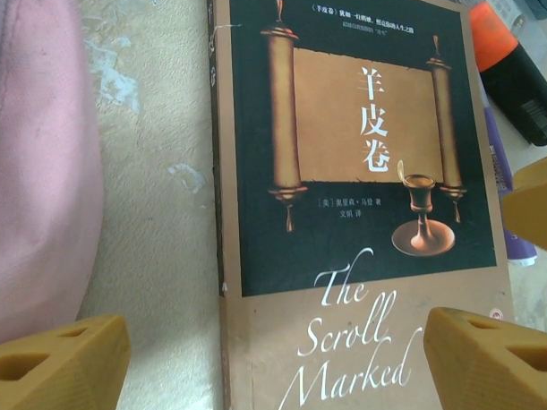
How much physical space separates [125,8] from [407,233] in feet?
0.50

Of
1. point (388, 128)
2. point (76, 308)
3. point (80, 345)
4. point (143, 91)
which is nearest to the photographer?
point (80, 345)

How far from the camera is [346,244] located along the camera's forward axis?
14.9 centimetres

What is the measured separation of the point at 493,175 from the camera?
187 mm

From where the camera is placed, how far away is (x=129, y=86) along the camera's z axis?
13.2 cm

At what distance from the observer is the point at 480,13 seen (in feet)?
0.65

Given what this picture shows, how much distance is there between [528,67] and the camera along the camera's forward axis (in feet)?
0.68

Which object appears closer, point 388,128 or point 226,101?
point 226,101

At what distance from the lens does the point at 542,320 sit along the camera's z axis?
0.23m

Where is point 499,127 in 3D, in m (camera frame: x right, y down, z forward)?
(0.148, -0.051, 0.227)

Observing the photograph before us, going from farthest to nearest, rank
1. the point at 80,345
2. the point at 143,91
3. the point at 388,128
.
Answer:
the point at 388,128
the point at 143,91
the point at 80,345

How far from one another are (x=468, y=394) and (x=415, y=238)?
9.4 cm

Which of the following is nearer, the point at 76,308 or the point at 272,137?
the point at 76,308

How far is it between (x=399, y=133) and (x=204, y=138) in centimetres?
9.2

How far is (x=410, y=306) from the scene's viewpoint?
0.516ft

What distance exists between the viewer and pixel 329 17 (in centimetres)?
15.7

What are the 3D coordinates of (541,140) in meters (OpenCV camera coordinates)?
(0.181, -0.043, 0.235)

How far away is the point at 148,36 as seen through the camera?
0.451ft

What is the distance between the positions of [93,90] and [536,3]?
278 millimetres

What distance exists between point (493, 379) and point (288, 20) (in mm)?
144

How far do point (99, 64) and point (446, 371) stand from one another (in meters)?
0.15

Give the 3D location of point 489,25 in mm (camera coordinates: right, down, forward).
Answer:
(124, -103, 198)

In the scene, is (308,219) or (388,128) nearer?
(308,219)
